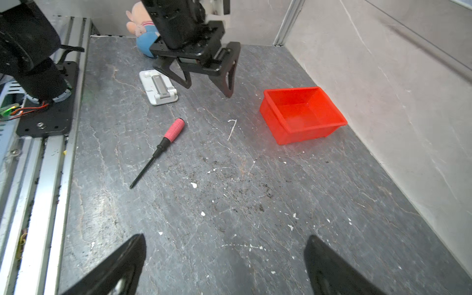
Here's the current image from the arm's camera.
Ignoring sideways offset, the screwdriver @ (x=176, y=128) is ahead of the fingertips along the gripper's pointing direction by 27 cm.
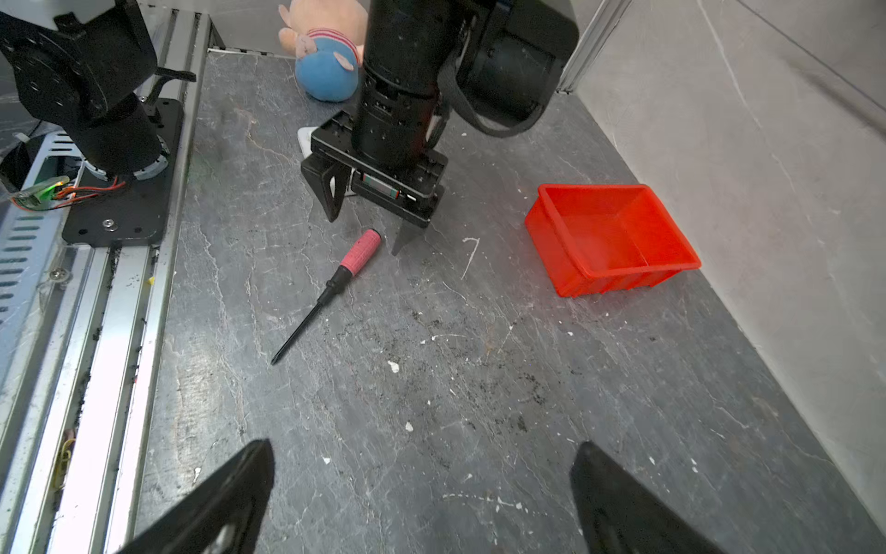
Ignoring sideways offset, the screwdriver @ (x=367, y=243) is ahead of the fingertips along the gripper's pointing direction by 25 cm.
